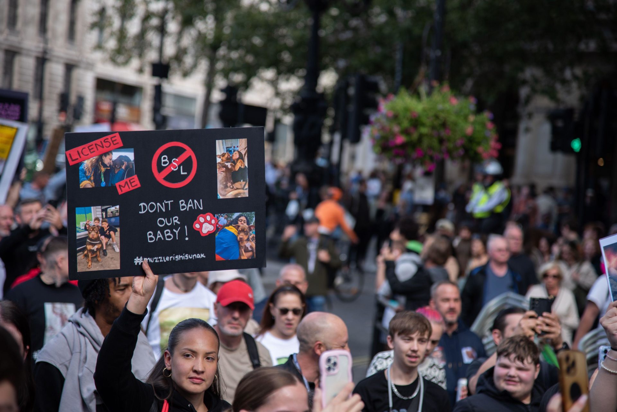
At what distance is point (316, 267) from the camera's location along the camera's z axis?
9992mm

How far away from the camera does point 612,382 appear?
113 inches

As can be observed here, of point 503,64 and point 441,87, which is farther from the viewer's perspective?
point 503,64

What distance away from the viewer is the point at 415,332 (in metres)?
4.44

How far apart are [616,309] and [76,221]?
2285mm

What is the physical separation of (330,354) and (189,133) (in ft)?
4.99

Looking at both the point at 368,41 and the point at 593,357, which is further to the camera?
the point at 368,41

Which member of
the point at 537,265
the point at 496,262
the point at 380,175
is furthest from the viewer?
the point at 380,175

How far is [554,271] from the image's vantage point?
7453mm

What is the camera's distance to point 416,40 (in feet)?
71.6

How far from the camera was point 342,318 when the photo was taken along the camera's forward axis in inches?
466

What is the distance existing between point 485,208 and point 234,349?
9526 mm

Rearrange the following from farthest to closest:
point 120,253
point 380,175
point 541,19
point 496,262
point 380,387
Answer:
point 380,175 > point 541,19 > point 496,262 > point 380,387 > point 120,253

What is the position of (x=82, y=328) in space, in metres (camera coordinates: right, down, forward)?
(-1.12, 0.61, 3.66)

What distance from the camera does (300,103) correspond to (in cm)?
1316

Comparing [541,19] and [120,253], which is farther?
[541,19]

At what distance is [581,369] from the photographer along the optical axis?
2.11m

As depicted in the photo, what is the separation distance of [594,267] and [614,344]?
5.97 metres

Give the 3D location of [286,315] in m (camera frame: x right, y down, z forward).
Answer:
(-0.16, 0.79, 5.30)

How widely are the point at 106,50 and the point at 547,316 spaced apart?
91.3ft

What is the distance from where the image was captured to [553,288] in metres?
7.49

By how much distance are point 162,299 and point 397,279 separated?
9.44 ft

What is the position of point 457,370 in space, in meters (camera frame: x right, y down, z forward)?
(1.17, 1.29, 5.80)
